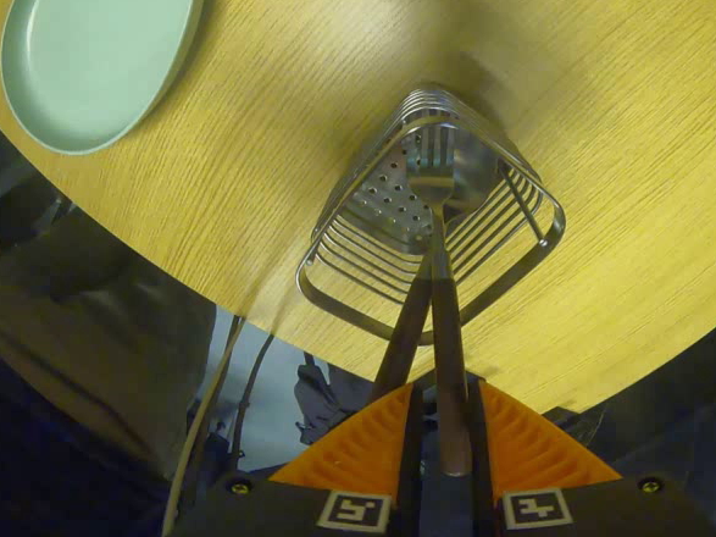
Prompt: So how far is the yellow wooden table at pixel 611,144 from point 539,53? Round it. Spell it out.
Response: eight centimetres

